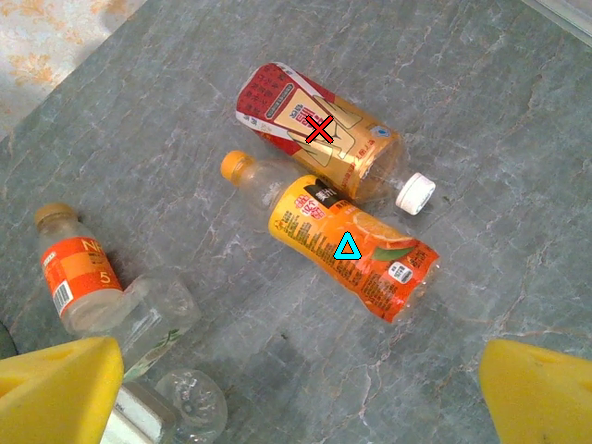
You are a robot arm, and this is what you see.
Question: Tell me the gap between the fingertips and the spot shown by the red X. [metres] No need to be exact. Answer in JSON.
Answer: {"value_m": 0.22}

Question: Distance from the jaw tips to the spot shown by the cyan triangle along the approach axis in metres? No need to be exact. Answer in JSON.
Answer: {"value_m": 0.16}

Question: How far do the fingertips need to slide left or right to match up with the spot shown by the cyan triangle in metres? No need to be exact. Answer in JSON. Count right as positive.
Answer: {"right_m": 0.03}

